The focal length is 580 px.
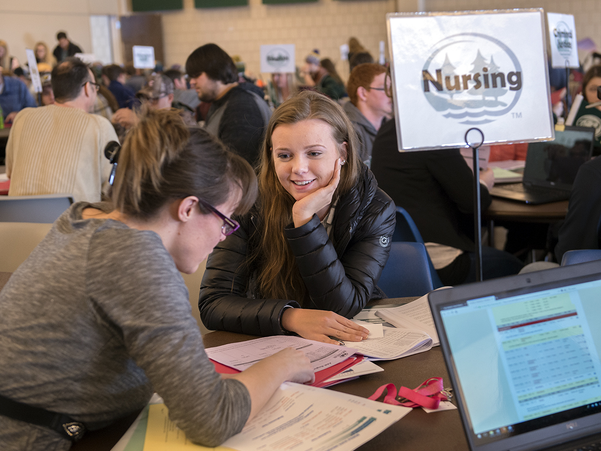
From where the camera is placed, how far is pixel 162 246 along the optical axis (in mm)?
881

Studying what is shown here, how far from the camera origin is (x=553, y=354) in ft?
2.75

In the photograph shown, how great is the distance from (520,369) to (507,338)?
47 millimetres

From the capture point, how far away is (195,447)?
86cm

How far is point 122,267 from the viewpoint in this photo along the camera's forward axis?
831mm

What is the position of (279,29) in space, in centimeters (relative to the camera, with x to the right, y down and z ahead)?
(-43, -406, 1193)

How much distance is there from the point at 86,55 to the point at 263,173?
10.1 meters

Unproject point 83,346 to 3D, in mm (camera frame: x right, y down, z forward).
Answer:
(-323, 180, 861)

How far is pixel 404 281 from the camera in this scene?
180 cm

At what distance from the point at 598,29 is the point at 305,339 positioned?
36.8 ft

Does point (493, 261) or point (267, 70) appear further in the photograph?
point (267, 70)

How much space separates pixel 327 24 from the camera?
11636 millimetres

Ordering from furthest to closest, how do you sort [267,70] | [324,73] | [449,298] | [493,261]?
[324,73], [267,70], [493,261], [449,298]

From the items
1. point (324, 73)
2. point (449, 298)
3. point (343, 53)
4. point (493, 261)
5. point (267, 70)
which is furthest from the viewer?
point (343, 53)

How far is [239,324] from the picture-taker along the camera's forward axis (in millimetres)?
1384

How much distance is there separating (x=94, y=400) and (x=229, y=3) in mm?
12215

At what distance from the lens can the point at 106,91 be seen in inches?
216

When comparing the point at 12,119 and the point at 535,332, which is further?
the point at 12,119

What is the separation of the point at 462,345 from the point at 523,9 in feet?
4.50

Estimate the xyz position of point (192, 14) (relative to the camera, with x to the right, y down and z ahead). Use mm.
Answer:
(-2300, -4490, 12290)

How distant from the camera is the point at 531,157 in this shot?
3.04 metres

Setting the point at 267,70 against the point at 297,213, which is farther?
the point at 267,70

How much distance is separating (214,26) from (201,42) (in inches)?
18.3
